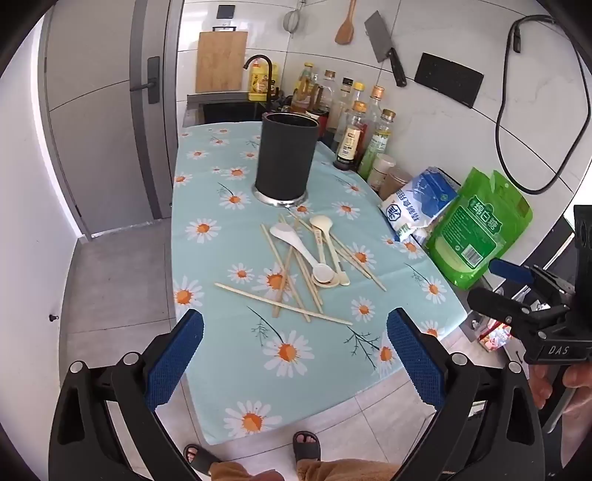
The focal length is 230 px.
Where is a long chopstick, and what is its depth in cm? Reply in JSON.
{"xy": [284, 306], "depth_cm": 29.4}
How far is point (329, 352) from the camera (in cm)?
26.6
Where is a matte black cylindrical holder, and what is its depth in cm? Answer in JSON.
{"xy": [288, 135], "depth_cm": 34.3}
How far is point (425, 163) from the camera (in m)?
0.450
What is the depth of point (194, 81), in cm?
88.4
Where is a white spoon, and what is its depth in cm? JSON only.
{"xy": [323, 273], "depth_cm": 33.7}
